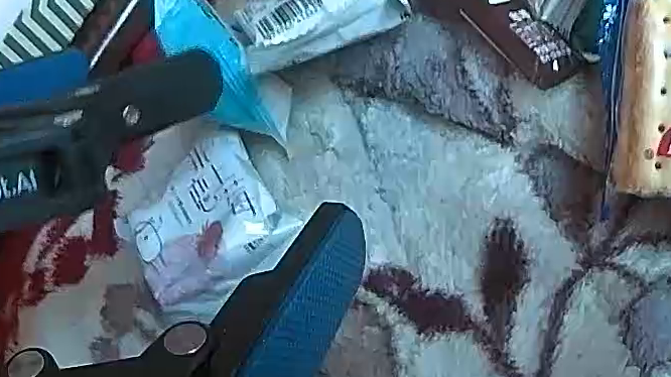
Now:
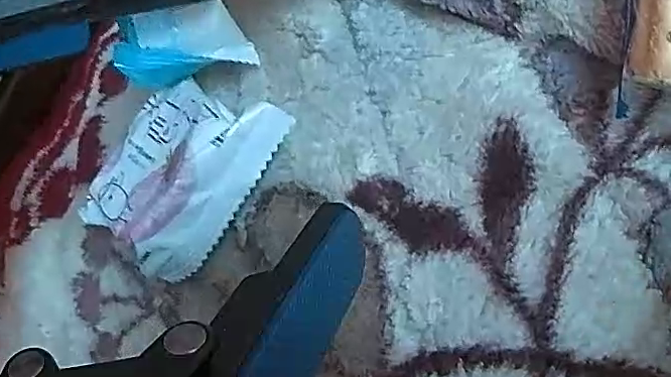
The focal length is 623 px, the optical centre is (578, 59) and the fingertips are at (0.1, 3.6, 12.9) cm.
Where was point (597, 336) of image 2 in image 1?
out of view
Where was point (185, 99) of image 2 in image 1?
[229, 174]
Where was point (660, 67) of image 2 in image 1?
[638, 179]
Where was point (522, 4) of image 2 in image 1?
[517, 117]
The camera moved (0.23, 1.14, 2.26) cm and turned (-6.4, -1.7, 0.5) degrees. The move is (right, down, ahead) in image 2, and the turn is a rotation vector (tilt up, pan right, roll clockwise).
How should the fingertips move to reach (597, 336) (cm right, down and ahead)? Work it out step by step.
Same point in image 1: out of view, so can't triangulate
Estimated depth ≈ 13.4 cm
Right of the camera ≈ 0.4 cm
Down from the camera ≈ 6.4 cm
From the fingertips = (right, down, depth) - fingertips = (0.4, 6.4, 13.4) - (0.1, 3.6, 12.9) = (0.3, 2.8, 0.5) cm
Between the fingers? no
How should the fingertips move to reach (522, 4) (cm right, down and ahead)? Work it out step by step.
Same point in image 1: (517, 117)
Lens distortion: small
Corrected for the turn = (517, 117) rotated by (6.4, 1.7, -0.5) degrees = (536, 48)
Shift in y = 48 - 4 = 44 px
Pixels from centre = 48 - 59 = -11 px
Depth = (focal length × move down - pixels from centre × move ahead) / shift = (623 × 1.14 - (-11) × 2.26) / 44 = (710.22 - (-24.86)) / 44 = 735.08 / 44 = 16.7 cm
Right of the camera = (x - centre x) × depth / focal length = (522 - 578) × 16.7 / 623 = -1.5 cm
Down from the camera = (y - centre y) × depth / focal length = (4 - 59) × 16.7 / 623 = -1.5 cm
From the fingertips = (right, down, depth) - fingertips = (-1.5, -1.5, 16.7) - (0.1, 3.6, 12.9) = (-1.6, -5.1, 3.8) cm
Between the fingers? no
